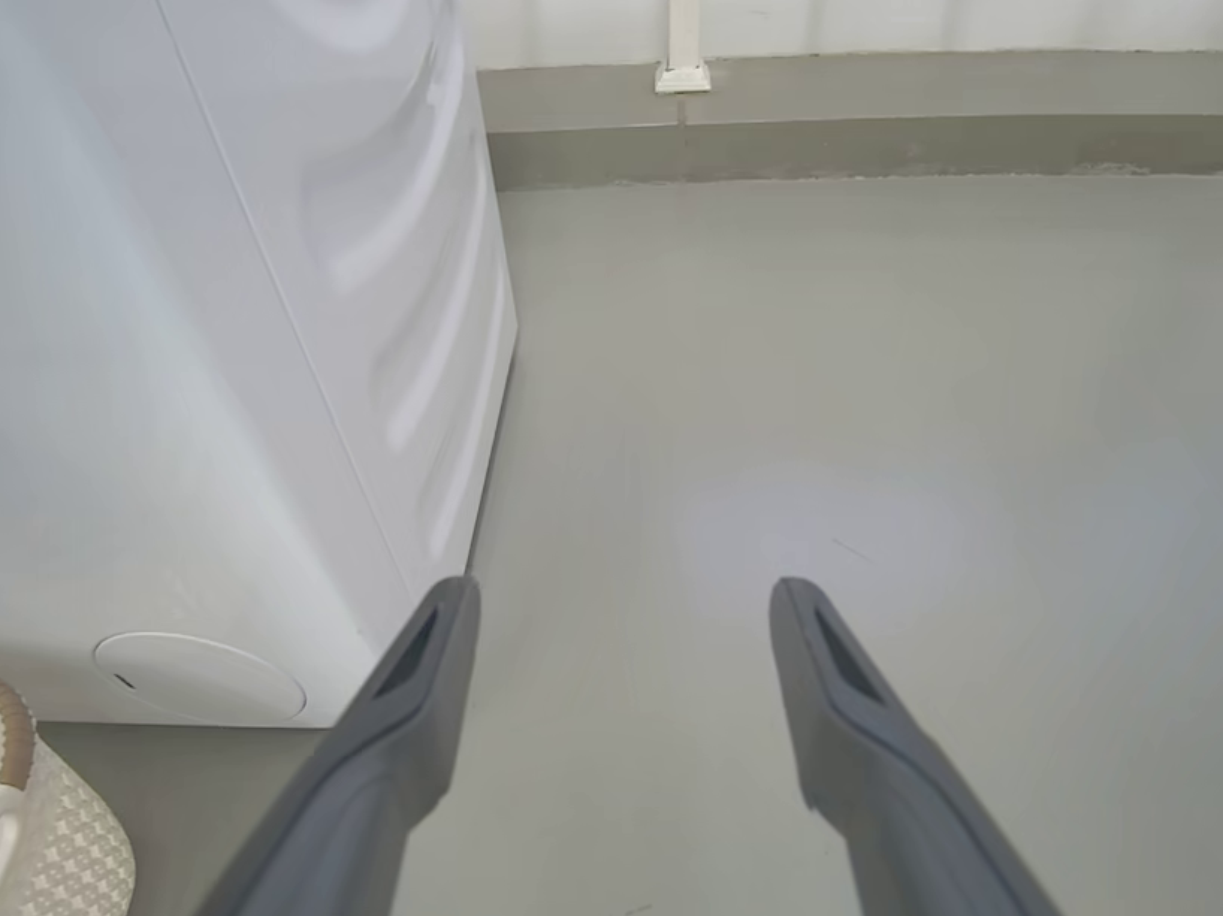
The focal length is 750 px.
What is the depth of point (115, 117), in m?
0.178
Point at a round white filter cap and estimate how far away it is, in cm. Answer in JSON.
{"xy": [199, 676], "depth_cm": 37.8}
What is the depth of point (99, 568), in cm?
30.8
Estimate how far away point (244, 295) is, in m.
0.235
